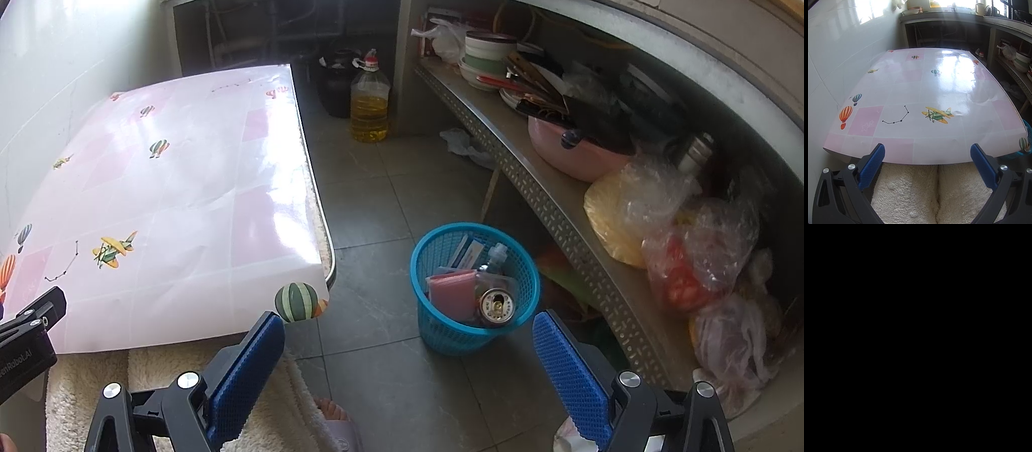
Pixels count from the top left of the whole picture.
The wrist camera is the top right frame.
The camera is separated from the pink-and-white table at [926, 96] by 28 cm.
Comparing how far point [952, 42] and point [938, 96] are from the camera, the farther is point [952, 42].
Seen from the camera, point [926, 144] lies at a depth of 19 cm.
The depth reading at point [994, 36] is 65 cm.
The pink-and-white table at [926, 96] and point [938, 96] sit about 3 cm from each other.
